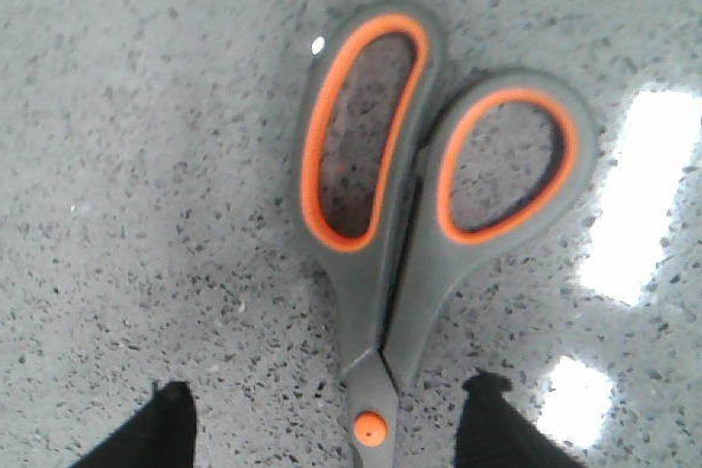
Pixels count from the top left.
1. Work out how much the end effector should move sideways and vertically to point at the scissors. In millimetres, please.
19 millimetres right; 10 millimetres up
